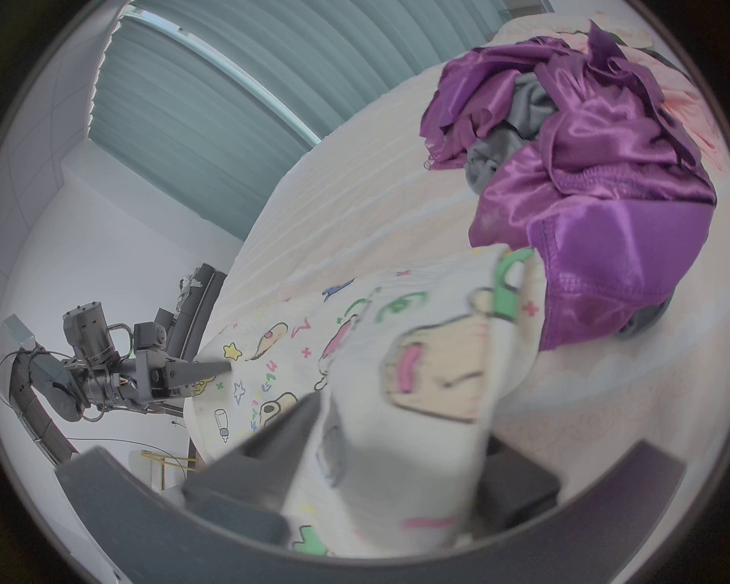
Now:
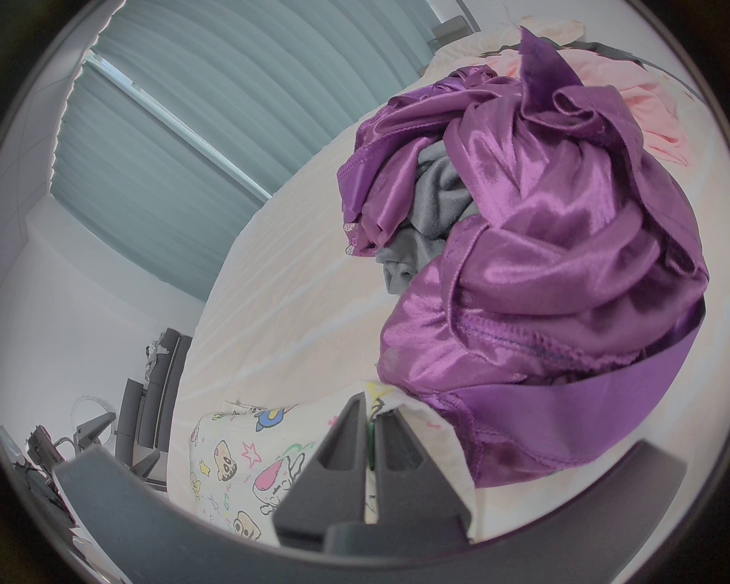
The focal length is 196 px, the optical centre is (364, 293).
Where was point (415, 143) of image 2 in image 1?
[511, 71]
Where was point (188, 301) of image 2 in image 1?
[226, 238]
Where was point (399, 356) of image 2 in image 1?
[500, 208]
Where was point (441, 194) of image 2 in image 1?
[532, 106]
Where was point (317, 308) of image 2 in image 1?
[391, 210]
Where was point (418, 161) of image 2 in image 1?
[515, 81]
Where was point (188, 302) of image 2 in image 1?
[226, 239]
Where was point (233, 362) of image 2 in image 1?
[284, 271]
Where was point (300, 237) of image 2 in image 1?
[366, 163]
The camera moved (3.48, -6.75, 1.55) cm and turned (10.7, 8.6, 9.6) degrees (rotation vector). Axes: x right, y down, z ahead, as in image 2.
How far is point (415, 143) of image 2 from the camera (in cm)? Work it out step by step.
Match in image 1: (511, 71)
Lens distortion: too large to triangulate
Depth ~ 8.8 cm
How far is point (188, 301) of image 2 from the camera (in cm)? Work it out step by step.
Match in image 1: (226, 238)
Lens distortion: too large to triangulate
Depth ~ 175.6 cm
